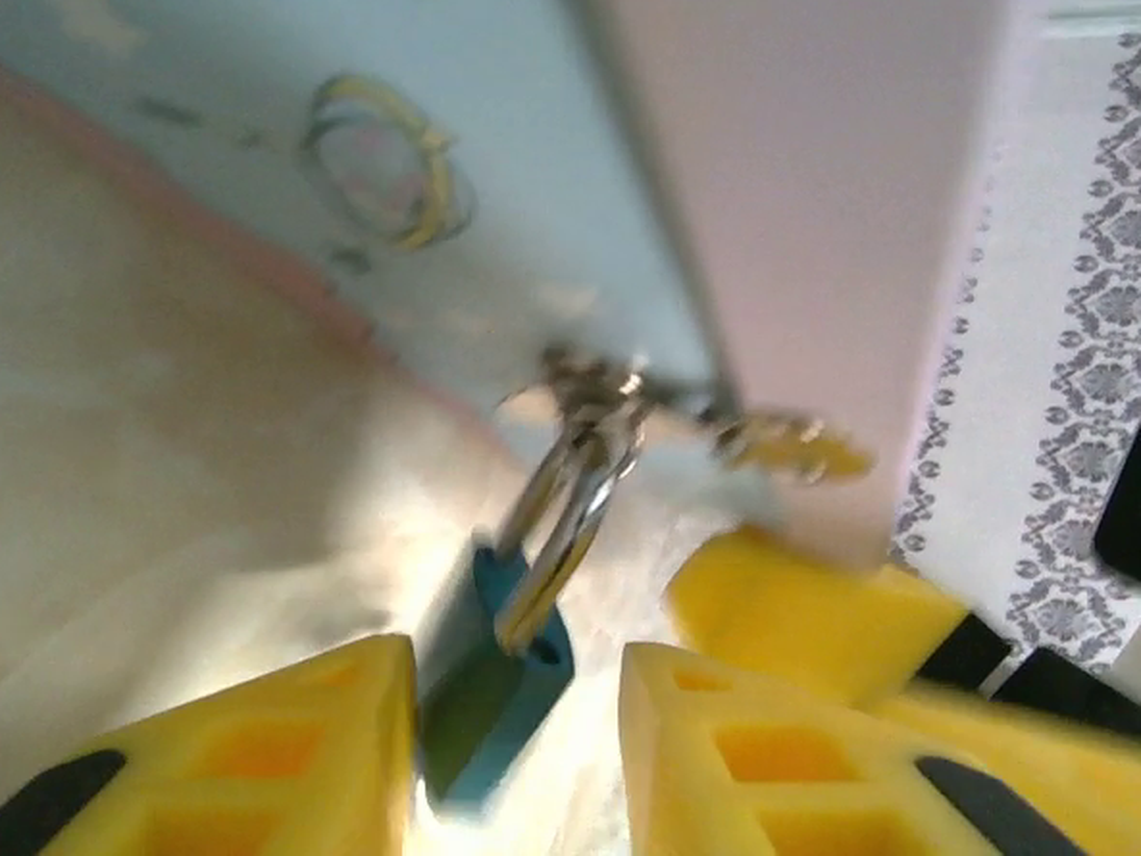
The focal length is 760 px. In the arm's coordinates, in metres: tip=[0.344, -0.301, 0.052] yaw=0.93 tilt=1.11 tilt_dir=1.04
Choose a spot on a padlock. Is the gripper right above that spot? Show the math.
Padlock: pixel (487, 674)
Where the gripper would land: (519, 676)
Offset right in the picture ≈ -0.005 m
Offset up in the picture ≈ 0.004 m
Picture right, in the arm's axes = (cos(yaw), sin(yaw)) = (cos(0.93), sin(0.93)) = (0.598, 0.802)
Picture up, in the arm's axes = (-sin(yaw), cos(yaw)) = (-0.802, 0.598)
Move = offset right × picture right + offset up × picture up = -0.005 × (0.598, 0.802) + 0.004 × (-0.802, 0.598) = (-0.006, -0.002) m
New position = tip + move = (0.344, -0.301) + (-0.006, -0.002) = (0.338, -0.303) m
Distance to move = √((-0.006)² + (-0.002)²) = 0.006 m
Lined up (within 0.02 m)? 0.006 < 0.02, so yes
